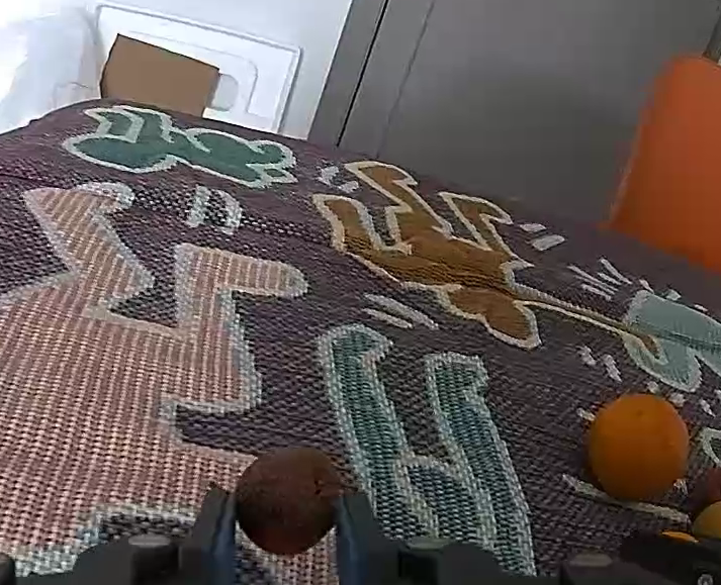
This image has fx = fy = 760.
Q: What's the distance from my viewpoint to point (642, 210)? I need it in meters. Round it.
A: 0.73 m
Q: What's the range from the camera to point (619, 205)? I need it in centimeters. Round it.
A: 72 cm
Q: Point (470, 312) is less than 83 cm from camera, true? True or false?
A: True
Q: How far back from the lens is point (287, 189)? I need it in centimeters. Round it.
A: 40 cm
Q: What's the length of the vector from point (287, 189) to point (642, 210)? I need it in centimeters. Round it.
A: 46 cm
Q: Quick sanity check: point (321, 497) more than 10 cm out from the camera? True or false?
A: True
